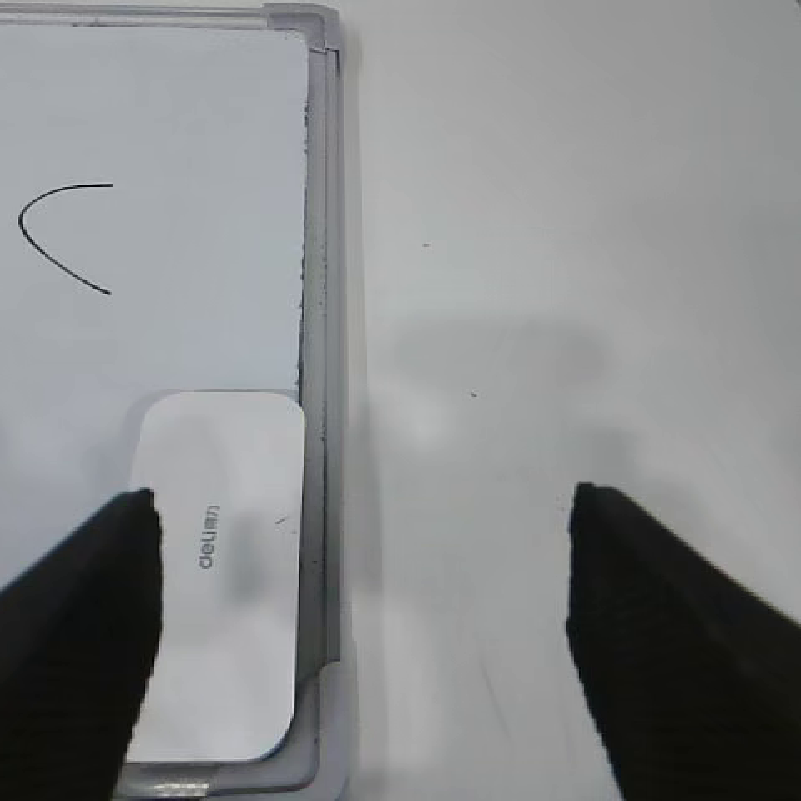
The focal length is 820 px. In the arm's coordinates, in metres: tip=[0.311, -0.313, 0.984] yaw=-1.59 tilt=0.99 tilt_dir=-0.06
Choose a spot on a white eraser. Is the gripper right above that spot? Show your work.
White eraser: pixel (226, 559)
Where the gripper would land: (325, 744)
Gap right in the picture ≈ -0.038 m
Gap up in the picture ≈ 0.059 m
Picture right, in the arm's axes = (cos(yaw), sin(yaw)) = (cos(-1.59), sin(-1.59)) = (-0.019, -1.000)
Picture up, in the arm's axes = (-sin(yaw), cos(yaw)) = (1.000, -0.019)
Move = gap right × picture right + gap up × picture up = -0.038 × (-0.019, -1.000) + 0.059 × (1.000, -0.019) = (0.060, 0.037) m
Target = tip + move = (0.311, -0.313) + (0.060, 0.037) = (0.371, -0.276) m
Distance to move = √(0.060² + 0.037²) = 0.070 m
Lined up (within 0.02 m)? 0.070 ≥ 0.02, so no
